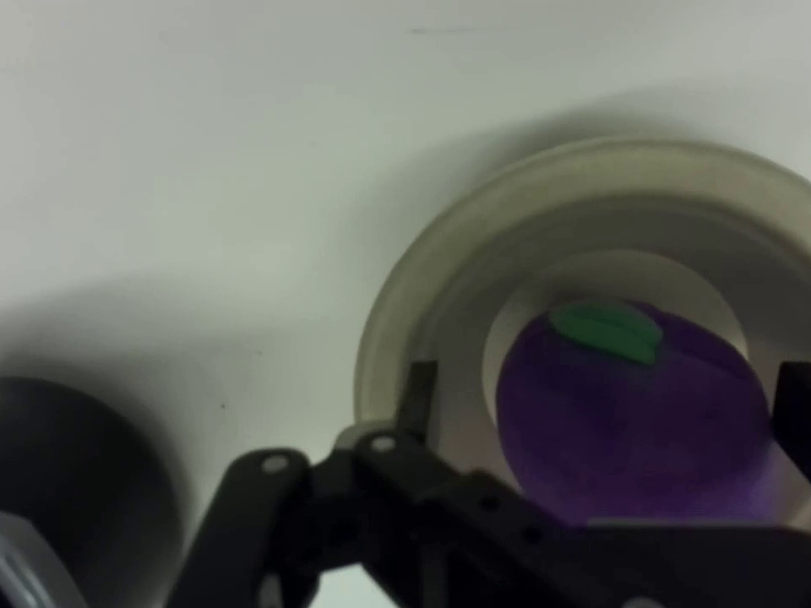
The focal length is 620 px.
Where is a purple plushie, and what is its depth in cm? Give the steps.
Pixel: (638, 437)
Edge pixels: (498, 415), (768, 411)
Apparent size = sqrt((768 - 498)**2 + (415 - 411)**2) = 270 px
Real size ~ 6.8 cm
Depth = focal length * real size / apparent size = 620 * 6.8 / 270 = 15.6 cm
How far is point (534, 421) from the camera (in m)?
0.159
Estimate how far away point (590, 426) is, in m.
0.153
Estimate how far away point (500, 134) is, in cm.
18.9
